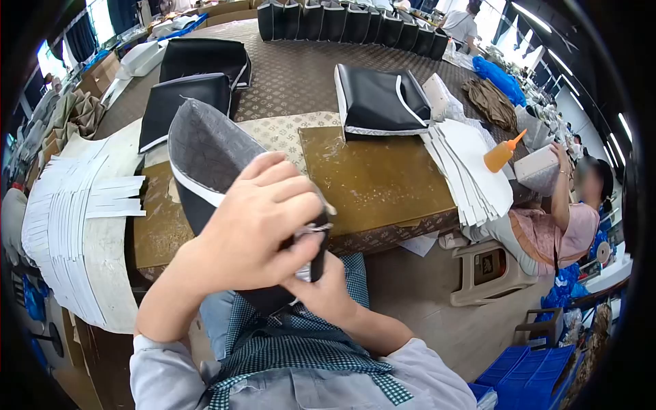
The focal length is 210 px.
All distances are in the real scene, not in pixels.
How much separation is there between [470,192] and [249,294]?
0.706m

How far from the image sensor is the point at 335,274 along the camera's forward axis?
0.819ft

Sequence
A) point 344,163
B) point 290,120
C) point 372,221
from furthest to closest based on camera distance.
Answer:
1. point 290,120
2. point 344,163
3. point 372,221

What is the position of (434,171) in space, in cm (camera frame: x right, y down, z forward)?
(34.8, -10.1, 56.2)

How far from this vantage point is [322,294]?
9.48 inches

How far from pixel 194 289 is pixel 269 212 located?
11.0 centimetres

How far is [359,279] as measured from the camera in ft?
1.865

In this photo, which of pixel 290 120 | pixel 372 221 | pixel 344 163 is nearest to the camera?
pixel 372 221

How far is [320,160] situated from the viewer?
1.698ft

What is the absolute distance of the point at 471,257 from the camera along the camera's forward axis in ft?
3.499

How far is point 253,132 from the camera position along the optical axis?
1.820ft

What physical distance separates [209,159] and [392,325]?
17.88 inches

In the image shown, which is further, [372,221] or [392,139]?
[392,139]

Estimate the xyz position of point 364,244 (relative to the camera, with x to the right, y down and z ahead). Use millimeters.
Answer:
(103, 93, 482)

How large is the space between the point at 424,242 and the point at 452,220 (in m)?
0.630

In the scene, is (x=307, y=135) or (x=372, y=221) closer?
(x=372, y=221)

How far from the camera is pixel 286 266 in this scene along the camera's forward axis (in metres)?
0.160

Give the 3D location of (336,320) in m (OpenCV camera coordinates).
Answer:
(0.022, 0.153, 0.245)

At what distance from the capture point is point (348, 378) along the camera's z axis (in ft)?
0.640

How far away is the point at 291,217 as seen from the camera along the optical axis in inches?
5.64

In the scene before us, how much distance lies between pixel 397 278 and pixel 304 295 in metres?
1.102

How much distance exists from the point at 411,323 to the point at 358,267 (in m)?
0.918
